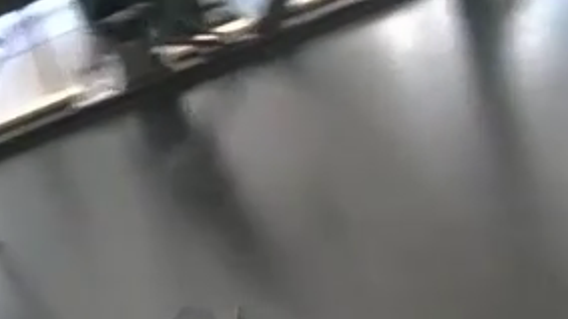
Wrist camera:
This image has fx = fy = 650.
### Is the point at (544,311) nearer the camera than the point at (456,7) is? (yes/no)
Yes

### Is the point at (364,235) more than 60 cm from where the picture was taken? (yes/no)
No

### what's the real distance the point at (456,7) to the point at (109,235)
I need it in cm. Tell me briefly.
Somewhere around 39.7 cm.

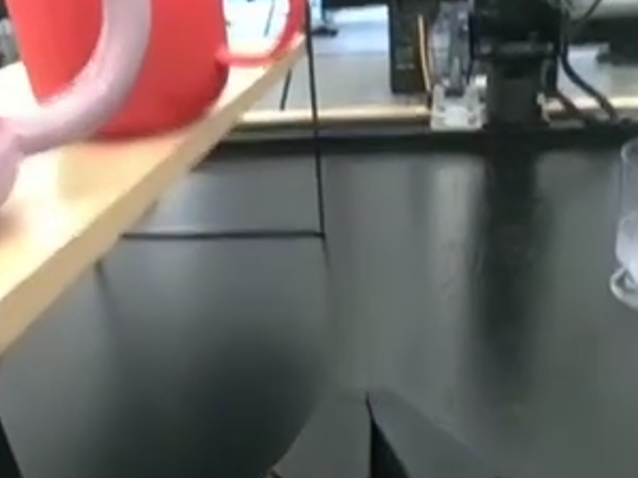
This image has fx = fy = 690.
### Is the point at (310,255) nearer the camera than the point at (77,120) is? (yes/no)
No

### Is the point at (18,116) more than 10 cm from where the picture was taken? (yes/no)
Yes

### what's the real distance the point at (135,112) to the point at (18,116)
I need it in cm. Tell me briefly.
Somewhere around 7.0 cm.

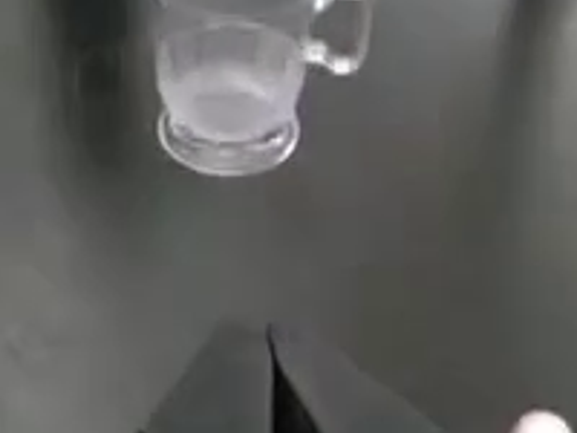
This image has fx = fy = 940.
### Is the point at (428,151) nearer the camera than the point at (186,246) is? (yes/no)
No

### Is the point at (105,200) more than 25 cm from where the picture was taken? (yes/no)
Yes

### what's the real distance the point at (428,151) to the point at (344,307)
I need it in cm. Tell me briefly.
Somewhere around 11.1 cm.

